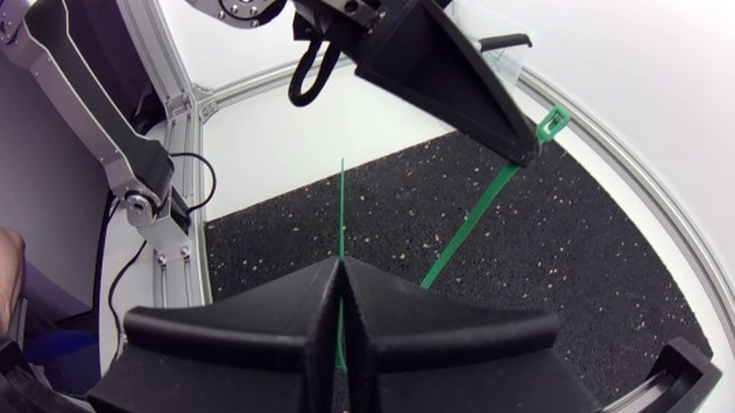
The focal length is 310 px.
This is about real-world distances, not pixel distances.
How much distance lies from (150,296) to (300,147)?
397mm

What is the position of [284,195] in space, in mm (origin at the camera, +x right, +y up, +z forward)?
(-147, 18, 535)

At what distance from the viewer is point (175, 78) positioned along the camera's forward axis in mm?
543

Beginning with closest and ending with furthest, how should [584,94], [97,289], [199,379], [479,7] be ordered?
1. [199,379]
2. [97,289]
3. [584,94]
4. [479,7]

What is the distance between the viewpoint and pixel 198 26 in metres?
0.51

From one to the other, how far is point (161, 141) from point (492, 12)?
2.566 ft

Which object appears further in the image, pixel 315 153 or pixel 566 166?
pixel 315 153

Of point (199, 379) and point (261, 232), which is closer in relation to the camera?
point (199, 379)

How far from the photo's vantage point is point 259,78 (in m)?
0.55

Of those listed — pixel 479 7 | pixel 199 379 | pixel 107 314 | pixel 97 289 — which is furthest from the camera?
pixel 479 7

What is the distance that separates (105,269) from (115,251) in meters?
0.07

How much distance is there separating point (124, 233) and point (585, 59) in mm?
935

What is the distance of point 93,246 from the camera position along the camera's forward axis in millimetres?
416

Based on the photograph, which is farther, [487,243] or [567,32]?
[567,32]

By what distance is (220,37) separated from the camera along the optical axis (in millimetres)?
520

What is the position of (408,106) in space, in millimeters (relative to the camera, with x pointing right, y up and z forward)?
(82, 194, 583)

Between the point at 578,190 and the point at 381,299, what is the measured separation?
49.5 cm

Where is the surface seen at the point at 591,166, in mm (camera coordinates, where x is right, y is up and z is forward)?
(391, 59, 434)

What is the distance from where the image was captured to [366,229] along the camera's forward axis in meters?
0.46

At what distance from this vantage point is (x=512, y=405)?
3.3cm

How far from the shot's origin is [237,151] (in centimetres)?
60.1

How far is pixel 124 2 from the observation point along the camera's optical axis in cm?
43.4

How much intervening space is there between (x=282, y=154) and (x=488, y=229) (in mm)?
416
